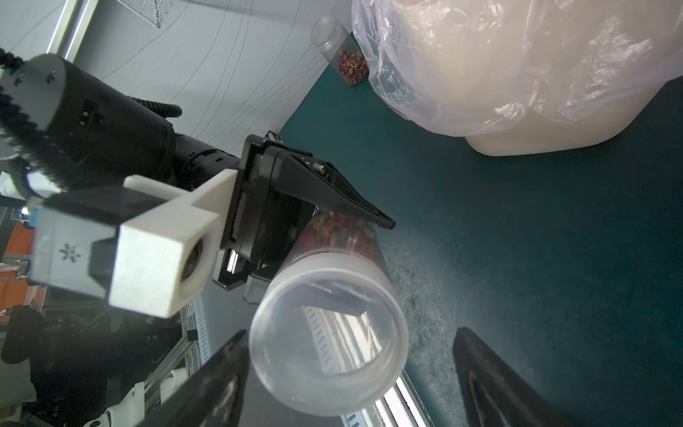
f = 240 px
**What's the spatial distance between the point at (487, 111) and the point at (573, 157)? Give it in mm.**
220 millimetres

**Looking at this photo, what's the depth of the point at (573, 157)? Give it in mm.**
307 millimetres

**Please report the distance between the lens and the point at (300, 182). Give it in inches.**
5.9 inches

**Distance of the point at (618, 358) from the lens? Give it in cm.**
24.8 centimetres

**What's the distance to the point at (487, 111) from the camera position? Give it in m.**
0.183 metres

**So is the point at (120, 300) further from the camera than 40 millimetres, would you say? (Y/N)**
Y

